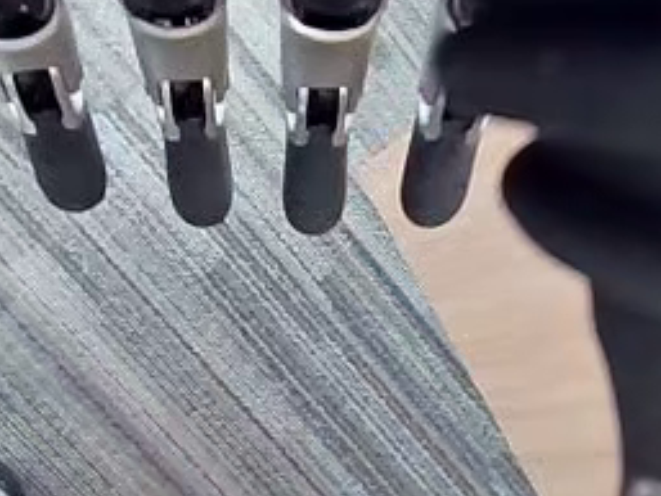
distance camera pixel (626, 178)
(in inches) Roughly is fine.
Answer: Around 2 in.
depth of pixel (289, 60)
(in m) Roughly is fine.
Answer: Around 0.15 m.
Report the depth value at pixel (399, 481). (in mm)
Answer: Around 681 mm.
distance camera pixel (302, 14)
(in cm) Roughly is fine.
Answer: Around 13 cm.
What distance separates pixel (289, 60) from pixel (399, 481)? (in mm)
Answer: Around 592 mm.
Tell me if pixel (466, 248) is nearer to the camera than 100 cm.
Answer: Yes.
